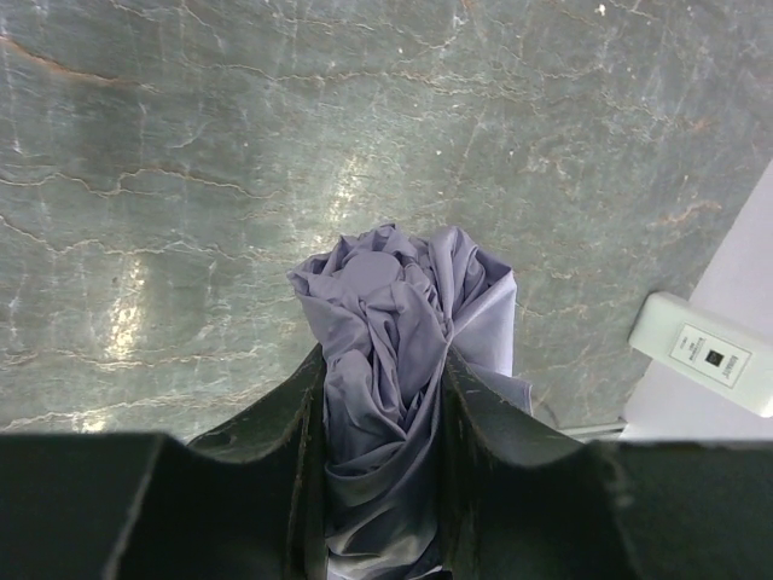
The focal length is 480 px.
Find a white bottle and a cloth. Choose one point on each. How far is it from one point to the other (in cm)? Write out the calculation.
White bottle: pixel (722, 355), depth ≈ 51.7 cm
Cloth: pixel (393, 296), depth ≈ 11.6 cm
Offset in the image plane ≈ 37.0 cm
Depth offset = 51.7 − 11.6 = 40.1 cm
Straight-line distance = √(offset in the image plane² + depth offset²) = √(37.0² + 40.1²) = 54.6 cm
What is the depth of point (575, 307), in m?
0.477
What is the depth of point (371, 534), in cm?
10.5
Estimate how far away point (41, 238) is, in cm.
18.0
